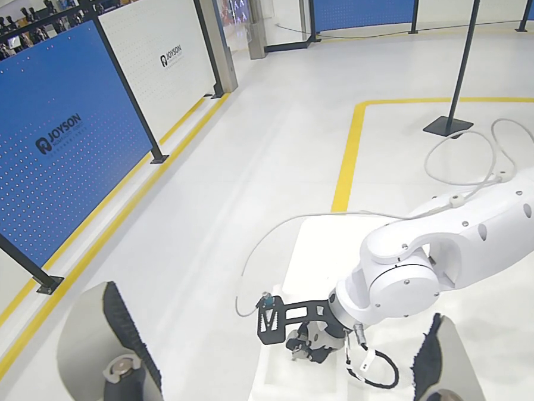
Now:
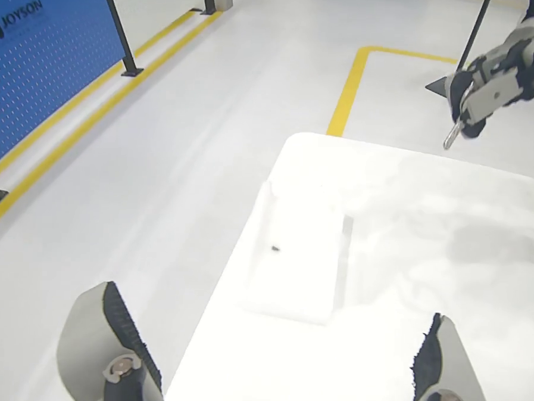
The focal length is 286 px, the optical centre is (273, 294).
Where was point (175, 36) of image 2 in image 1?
[192, 121]
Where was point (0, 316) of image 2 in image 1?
[64, 392]
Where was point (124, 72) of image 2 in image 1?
[153, 160]
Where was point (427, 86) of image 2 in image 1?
[424, 129]
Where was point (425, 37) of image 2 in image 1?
[416, 82]
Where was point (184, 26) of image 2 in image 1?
[199, 111]
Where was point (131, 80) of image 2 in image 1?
[160, 167]
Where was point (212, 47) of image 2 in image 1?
[225, 126]
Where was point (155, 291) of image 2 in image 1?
[198, 356]
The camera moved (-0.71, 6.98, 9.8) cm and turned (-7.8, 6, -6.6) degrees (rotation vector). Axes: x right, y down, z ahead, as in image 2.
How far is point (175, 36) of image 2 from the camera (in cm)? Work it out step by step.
Match in image 1: (192, 121)
Lens distortion: too large to triangulate
Depth by eye ≈ 257.8 cm
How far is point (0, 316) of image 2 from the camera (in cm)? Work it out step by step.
Match in image 1: (64, 392)
Lens distortion: too large to triangulate
Depth by eye ≈ 114.8 cm
